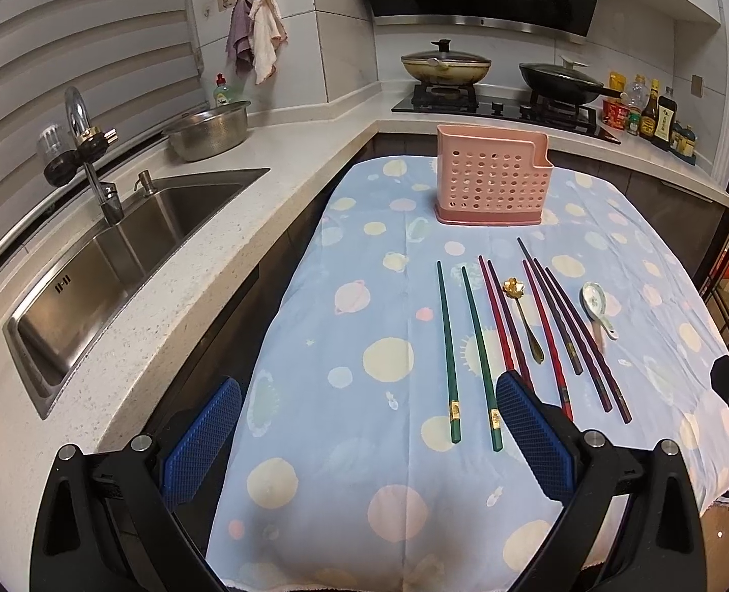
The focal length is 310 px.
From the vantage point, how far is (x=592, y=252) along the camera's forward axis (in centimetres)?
39.6

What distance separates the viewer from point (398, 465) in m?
0.231

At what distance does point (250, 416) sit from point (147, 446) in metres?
0.227

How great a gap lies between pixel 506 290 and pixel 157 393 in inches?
16.02

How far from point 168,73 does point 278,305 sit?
2.885 feet

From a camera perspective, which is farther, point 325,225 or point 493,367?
point 325,225

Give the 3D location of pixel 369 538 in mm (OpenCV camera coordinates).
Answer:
(4, 187, 187)

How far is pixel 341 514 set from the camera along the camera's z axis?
203mm

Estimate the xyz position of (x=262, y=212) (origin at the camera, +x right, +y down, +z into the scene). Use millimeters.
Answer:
(-149, -120, 426)

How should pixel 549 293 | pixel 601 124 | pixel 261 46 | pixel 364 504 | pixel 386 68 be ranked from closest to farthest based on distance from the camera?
1. pixel 364 504
2. pixel 549 293
3. pixel 261 46
4. pixel 601 124
5. pixel 386 68

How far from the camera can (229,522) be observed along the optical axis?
0.195m

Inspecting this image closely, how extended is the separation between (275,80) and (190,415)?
0.993 meters

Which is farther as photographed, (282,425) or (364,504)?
(282,425)

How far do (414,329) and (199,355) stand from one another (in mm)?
243

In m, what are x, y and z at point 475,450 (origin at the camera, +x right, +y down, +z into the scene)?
(0.094, 0.133, 0.231)

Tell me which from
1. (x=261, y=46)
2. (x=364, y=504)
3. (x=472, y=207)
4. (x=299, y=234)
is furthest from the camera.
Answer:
(x=261, y=46)

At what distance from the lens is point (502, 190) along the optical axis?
421 millimetres

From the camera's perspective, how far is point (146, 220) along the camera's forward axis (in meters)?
0.614

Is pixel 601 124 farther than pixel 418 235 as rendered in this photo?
Yes

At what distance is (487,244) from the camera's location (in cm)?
42.6

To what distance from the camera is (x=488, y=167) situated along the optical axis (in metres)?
0.394

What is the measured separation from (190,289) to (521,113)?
990mm

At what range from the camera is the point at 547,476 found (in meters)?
0.068
